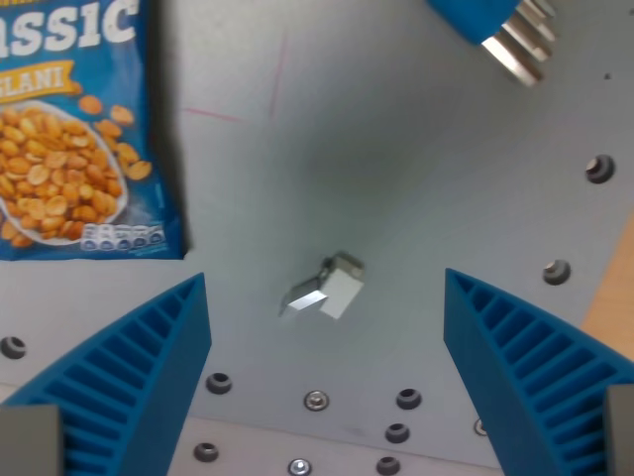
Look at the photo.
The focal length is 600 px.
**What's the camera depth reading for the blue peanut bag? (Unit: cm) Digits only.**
33.4

